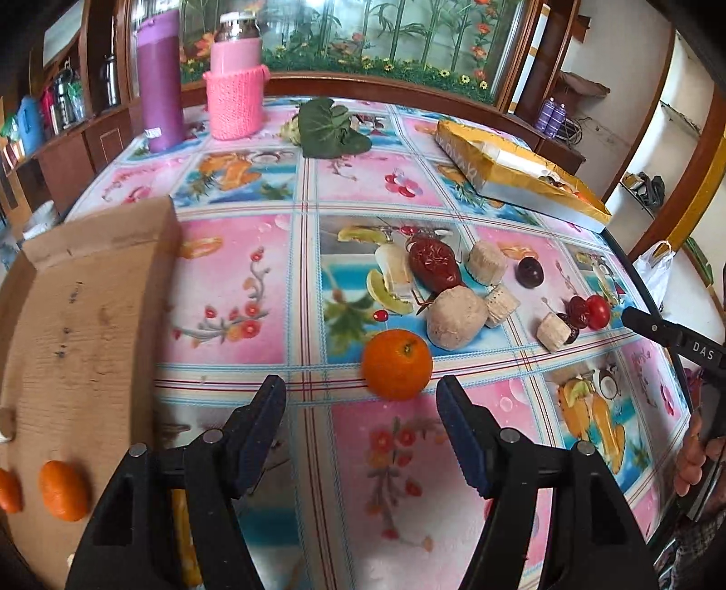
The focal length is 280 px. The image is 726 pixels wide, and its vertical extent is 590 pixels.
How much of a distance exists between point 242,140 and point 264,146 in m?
0.04

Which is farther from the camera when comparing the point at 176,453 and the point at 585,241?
the point at 585,241

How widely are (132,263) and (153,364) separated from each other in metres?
0.06

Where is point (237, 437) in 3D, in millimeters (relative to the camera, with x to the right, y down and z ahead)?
(-38, 40, 72)

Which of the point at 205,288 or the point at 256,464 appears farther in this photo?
the point at 205,288

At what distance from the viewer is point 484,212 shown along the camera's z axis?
27.3 centimetres

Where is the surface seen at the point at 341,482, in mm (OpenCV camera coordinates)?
(-9, 82, 111)

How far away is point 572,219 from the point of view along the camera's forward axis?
1.036 feet

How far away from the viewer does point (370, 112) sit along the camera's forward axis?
39.5 cm

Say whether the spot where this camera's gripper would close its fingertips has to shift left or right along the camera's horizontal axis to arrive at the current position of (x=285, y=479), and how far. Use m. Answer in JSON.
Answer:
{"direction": "left", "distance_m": 0.035}

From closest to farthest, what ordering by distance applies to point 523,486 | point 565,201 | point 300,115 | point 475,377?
1. point 523,486
2. point 475,377
3. point 300,115
4. point 565,201

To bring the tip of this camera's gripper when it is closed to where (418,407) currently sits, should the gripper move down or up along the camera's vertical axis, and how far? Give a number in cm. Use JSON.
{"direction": "down", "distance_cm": 2.0}

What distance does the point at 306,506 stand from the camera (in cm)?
10.1

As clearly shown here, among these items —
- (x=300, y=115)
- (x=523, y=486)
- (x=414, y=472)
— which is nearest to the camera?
(x=523, y=486)

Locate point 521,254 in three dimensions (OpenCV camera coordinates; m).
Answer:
(0.156, -0.050, 0.239)

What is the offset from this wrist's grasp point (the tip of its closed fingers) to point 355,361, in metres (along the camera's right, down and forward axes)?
(-0.003, -0.005, 0.020)

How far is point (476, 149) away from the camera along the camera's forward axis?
27.5 cm

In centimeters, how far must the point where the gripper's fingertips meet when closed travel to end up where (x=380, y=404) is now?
2.1

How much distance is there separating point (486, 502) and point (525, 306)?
152 mm

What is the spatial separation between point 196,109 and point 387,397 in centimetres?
58.9

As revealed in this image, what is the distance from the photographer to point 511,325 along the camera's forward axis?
7.26 inches

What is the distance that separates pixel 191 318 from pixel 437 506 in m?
0.17

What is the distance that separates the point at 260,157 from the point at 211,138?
0.411ft

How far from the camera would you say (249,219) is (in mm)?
205

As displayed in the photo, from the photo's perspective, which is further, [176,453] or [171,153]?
[171,153]

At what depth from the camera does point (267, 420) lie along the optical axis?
0.09 metres

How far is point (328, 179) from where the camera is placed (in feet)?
0.84
